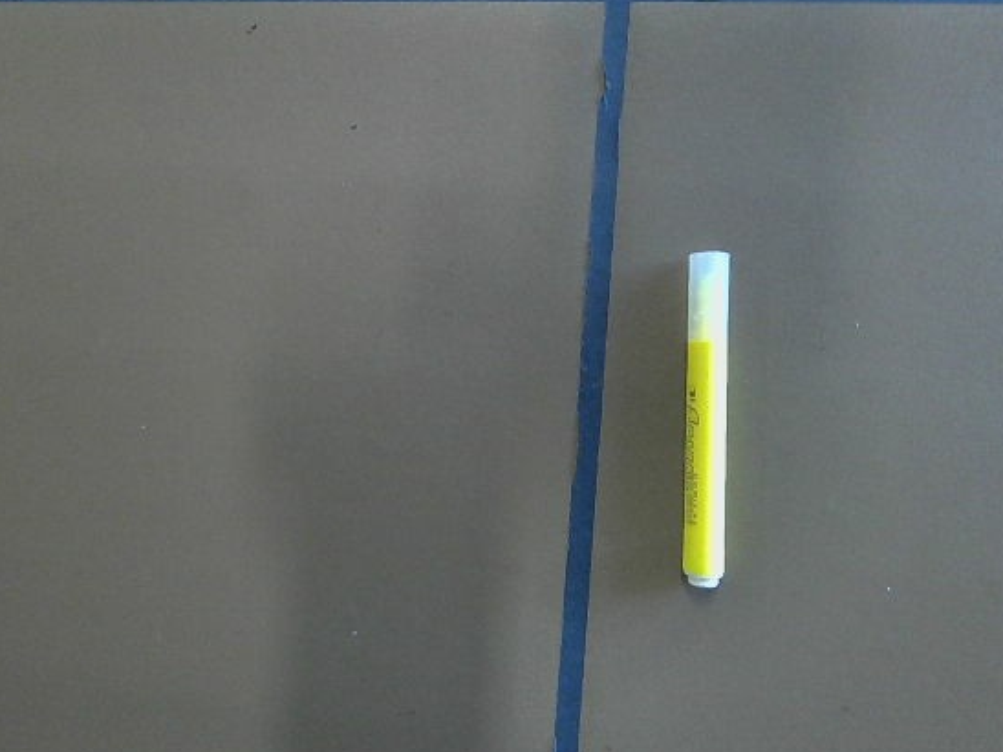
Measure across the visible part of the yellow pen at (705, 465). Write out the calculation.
Real size ≈ 13.3 cm
Opposite edges: (703, 588), (709, 251)
Size in pixels = √((709 - 703)² + (588 - 251)²) = 337 px
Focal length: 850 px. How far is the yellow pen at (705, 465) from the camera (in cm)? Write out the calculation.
Distance from the camera = focal length × real size / size in pixels = 850 × 13.3 / 337 = 33.5 cm
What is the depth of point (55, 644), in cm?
38.5
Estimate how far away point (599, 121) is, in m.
0.35
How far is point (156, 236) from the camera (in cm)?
38.1
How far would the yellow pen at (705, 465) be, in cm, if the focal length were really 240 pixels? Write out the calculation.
Distance from the camera = focal length × real size / size in pixels = 240 × 13.3 / 337 = 9.5 cm
